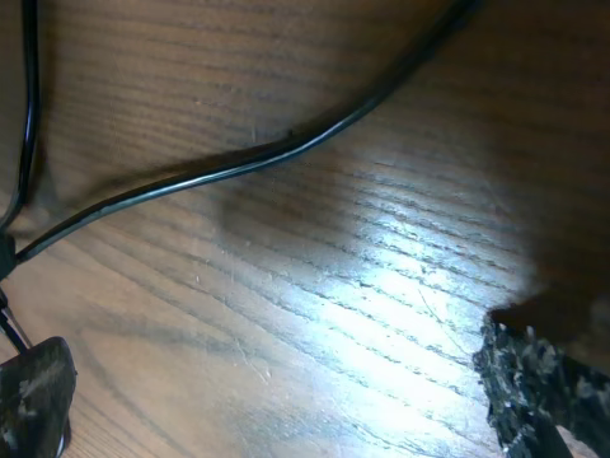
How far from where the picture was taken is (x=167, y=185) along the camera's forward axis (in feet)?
0.39

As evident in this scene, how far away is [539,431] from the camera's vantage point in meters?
0.09

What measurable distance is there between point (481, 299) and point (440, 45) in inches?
2.17

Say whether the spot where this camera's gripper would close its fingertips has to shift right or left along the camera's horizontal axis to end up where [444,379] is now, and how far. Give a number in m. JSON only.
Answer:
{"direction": "right", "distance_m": 0.044}

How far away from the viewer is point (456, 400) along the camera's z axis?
0.11 metres

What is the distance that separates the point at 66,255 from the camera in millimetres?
157

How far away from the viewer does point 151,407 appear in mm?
168

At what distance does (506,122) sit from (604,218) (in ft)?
0.08

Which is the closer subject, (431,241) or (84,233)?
(431,241)

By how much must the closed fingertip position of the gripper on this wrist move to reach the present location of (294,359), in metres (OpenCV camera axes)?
(0.005, 0.005, 0.031)

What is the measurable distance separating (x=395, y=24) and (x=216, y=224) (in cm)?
6.9

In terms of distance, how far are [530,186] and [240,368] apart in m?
0.10

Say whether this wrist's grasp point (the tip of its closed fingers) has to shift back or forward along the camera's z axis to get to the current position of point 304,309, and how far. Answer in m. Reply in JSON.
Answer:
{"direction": "forward", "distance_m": 0.023}

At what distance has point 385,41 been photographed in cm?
8.6

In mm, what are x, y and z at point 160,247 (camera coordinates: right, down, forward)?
(-48, 6, 133)

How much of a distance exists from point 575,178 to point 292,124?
59mm

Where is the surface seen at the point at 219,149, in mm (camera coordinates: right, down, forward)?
(-24, -22, 111)

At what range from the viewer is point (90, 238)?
147 mm

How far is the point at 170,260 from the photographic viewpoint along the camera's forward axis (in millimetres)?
133

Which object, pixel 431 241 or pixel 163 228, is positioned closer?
pixel 431 241

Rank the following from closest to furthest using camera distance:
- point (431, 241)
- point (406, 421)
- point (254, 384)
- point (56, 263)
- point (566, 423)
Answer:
point (566, 423) → point (431, 241) → point (406, 421) → point (254, 384) → point (56, 263)

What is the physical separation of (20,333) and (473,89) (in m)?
0.23

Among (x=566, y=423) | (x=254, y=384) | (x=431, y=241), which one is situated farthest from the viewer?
(x=254, y=384)

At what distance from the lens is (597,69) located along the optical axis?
75mm

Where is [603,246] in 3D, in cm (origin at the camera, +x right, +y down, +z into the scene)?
(5.7, 0.3, 8.3)

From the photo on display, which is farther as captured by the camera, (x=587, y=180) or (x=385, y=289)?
(x=385, y=289)

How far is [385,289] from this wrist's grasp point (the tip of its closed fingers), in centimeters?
3.6
